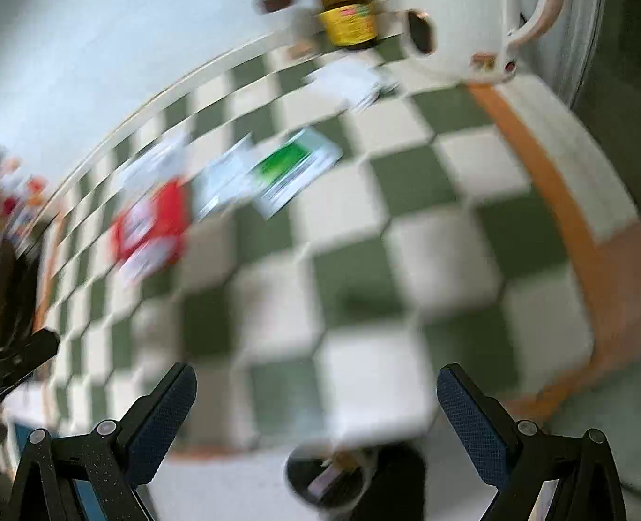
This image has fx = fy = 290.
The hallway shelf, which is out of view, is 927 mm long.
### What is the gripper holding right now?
The gripper isn't holding anything; its jaws are open and empty.

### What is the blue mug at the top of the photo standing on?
The mug is white rather than blue, and it is standing on the tiled surface.

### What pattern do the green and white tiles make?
Checkerboard

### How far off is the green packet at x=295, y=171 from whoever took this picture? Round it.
12 inches.

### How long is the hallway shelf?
The hallway shelf is 927 mm long.

